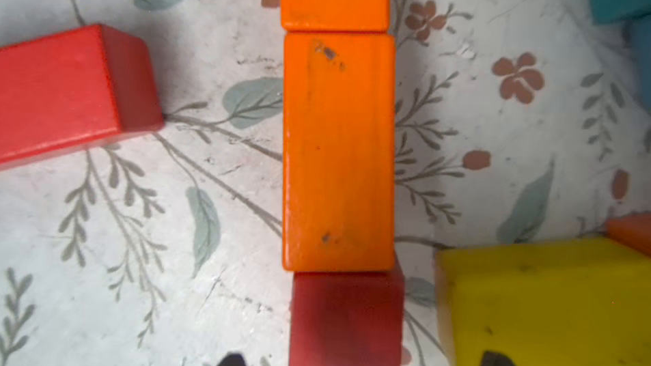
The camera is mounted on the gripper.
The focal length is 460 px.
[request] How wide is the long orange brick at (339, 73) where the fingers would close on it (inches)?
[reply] 1.1 inches, roughly.
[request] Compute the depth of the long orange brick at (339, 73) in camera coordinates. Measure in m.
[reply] Close to 0.122 meters.
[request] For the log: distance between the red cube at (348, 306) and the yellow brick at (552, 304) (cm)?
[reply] ~5.5 centimeters
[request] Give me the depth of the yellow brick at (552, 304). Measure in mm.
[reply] 124 millimeters from the camera.
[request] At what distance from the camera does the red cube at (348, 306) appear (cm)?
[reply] That's 12.0 centimeters.
